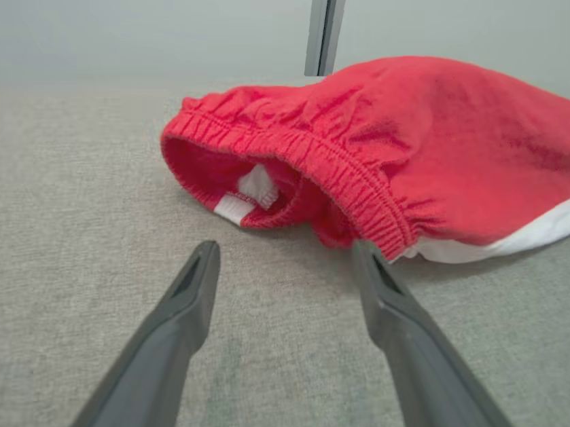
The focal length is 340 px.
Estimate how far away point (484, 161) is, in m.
0.162
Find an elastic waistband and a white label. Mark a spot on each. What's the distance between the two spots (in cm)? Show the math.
Elastic waistband: at (335, 171), depth ≈ 12.8 cm
White label: at (261, 185), depth ≈ 18.4 cm
Difference across the image ≈ 3.3 cm
Depth difference = 18.4 - 12.8 = 5.6 cm
Distance = √(difference across the image² + depth difference²) = √(3.3² + 5.6²) = 6.5 cm
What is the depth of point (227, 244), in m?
0.174
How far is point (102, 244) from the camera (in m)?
0.168
